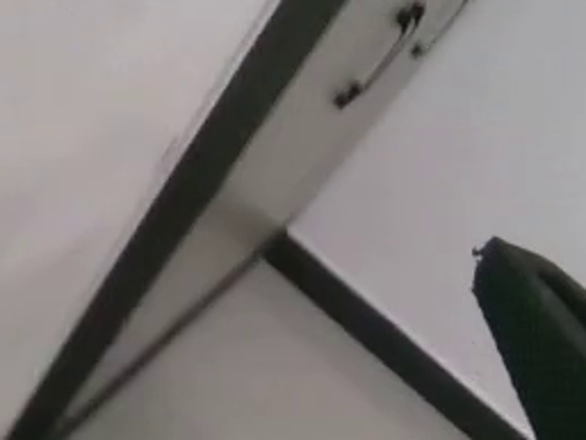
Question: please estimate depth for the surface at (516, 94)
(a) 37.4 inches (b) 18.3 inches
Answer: a

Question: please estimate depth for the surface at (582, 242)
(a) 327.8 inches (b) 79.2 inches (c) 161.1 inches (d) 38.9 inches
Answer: d

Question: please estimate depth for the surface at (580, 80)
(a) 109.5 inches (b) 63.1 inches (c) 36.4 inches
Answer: c

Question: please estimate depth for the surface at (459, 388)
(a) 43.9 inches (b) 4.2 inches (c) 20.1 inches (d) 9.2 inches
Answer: a

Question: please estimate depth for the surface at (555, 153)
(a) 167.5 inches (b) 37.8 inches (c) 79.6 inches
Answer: b

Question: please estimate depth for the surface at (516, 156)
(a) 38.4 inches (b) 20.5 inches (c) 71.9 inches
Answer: a

